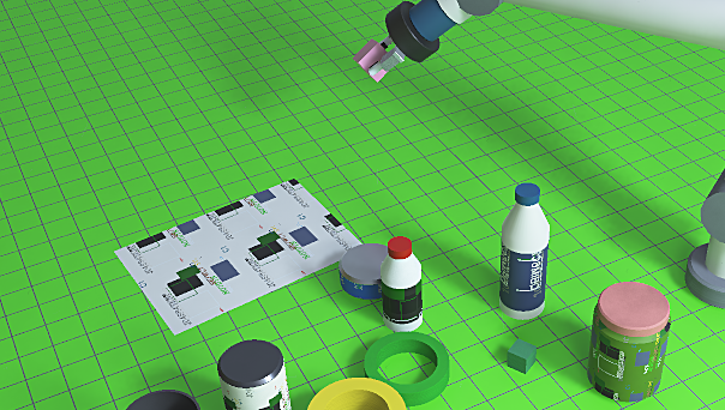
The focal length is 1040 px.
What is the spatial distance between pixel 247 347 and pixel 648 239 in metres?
0.611

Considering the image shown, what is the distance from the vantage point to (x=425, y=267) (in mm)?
1436

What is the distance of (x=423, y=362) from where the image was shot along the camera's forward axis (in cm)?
129.4

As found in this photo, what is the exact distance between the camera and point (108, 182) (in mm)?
1640

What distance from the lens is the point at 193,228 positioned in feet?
5.038

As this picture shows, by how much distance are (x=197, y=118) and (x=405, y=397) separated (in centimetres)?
74.1

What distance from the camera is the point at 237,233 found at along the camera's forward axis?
152.1 cm

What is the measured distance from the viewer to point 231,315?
4.535ft

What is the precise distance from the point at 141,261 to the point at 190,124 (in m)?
0.355

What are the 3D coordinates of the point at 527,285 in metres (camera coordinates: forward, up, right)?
(1.307, -0.102, 0.208)

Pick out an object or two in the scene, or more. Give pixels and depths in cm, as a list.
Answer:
- jar (628, 341): 115.8 cm
- can (256, 392): 114.1 cm

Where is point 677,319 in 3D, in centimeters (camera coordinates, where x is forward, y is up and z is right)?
(132.7, -14.7, 40.6)

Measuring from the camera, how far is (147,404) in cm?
113.5

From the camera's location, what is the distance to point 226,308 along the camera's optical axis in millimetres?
1394

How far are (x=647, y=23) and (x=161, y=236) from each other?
0.743 metres
